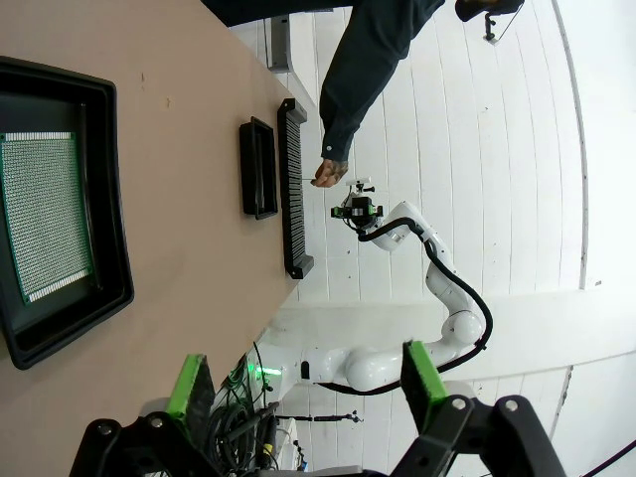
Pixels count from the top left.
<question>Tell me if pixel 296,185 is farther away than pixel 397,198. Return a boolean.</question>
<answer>false</answer>
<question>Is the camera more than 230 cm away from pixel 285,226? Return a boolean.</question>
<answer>false</answer>
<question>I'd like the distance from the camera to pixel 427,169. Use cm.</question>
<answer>around 198 cm</answer>
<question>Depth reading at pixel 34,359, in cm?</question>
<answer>around 17 cm</answer>
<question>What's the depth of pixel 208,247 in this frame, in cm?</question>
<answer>around 49 cm</answer>
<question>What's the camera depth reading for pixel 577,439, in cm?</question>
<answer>around 193 cm</answer>
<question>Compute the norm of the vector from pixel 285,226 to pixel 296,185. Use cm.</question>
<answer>around 14 cm</answer>
